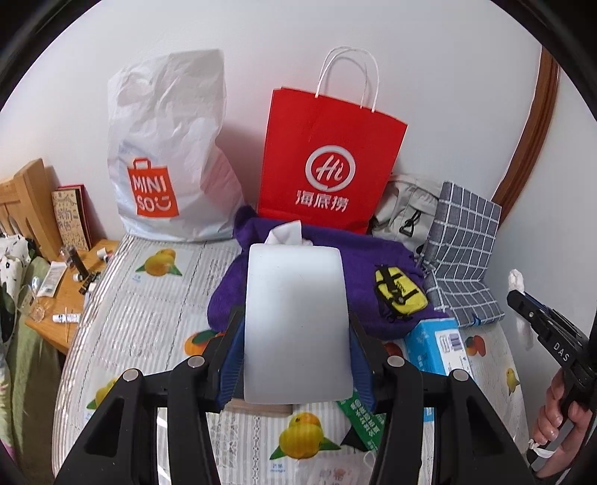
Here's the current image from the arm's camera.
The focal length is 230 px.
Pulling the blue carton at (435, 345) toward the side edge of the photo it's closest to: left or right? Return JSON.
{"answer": "right"}
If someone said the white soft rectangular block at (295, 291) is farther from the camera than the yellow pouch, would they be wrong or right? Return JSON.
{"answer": "wrong"}
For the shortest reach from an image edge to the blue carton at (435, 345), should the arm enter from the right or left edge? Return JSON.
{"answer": "right"}
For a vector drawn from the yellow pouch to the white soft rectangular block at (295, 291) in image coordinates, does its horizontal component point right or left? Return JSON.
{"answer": "left"}
